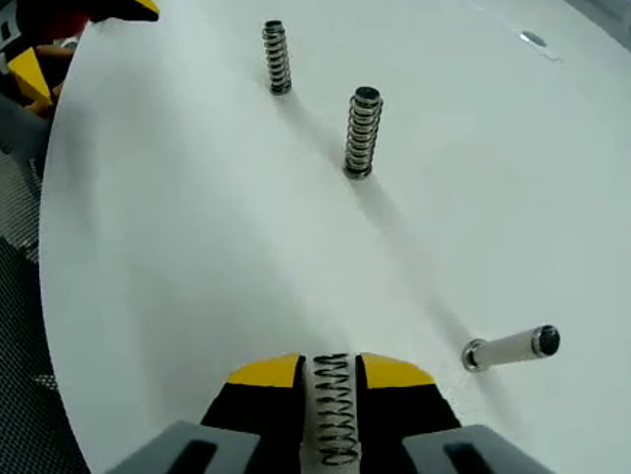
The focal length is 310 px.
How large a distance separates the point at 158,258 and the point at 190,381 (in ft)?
0.225

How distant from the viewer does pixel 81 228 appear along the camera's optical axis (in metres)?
0.163

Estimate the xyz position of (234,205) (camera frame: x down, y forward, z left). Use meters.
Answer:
(-0.017, 0.167, 0.046)

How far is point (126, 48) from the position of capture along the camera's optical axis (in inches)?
10.60

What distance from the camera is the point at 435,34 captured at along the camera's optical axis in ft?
0.834

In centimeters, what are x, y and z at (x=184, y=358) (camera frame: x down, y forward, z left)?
(6.0, 13.2, 6.4)

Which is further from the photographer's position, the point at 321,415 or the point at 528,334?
the point at 321,415

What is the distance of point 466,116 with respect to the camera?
197 mm

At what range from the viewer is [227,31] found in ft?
0.857

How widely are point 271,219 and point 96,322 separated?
0.121 metres

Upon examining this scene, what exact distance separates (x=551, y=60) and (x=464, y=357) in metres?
0.382

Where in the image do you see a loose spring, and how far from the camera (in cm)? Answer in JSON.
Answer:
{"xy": [331, 406], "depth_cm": 12.1}

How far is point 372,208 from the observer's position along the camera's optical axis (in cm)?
16.4

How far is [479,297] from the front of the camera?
5.53 inches

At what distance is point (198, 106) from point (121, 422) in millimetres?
217

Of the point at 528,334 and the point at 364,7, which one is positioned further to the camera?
the point at 364,7

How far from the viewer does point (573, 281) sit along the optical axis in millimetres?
139
